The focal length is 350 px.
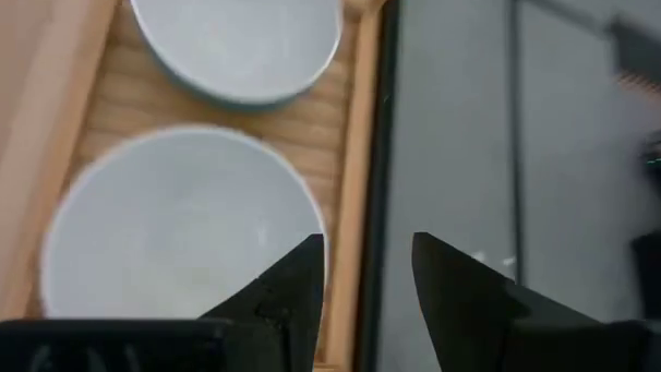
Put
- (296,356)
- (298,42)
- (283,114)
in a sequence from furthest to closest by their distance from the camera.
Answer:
(283,114)
(298,42)
(296,356)

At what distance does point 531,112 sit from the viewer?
171.4 centimetres

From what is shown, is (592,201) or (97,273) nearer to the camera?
(97,273)

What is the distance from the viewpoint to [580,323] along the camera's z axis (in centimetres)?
5.2

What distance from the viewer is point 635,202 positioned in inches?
74.03

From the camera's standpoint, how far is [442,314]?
3.26 inches

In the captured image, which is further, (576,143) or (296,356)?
(576,143)

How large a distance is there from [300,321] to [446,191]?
1.459m

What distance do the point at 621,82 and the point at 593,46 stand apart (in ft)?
0.891

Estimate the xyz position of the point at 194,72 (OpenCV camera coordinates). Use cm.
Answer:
(-9.7, -8.1, 25.2)

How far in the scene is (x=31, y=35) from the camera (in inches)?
11.11

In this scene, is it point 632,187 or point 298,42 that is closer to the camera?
point 298,42

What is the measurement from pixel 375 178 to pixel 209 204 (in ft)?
0.535

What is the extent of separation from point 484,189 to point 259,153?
1482 millimetres

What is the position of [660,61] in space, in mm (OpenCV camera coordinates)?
(2099, -791, 2203)

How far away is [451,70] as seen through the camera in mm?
1580

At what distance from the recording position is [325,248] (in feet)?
1.067

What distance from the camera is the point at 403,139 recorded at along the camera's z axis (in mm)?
1420

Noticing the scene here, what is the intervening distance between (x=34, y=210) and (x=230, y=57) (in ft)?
0.623

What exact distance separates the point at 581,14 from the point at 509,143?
1080 mm

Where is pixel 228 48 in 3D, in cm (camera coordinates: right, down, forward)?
(-8.7, -11.7, 29.9)

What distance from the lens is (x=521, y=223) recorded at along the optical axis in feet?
5.114

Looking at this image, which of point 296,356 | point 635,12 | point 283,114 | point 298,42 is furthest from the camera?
point 635,12
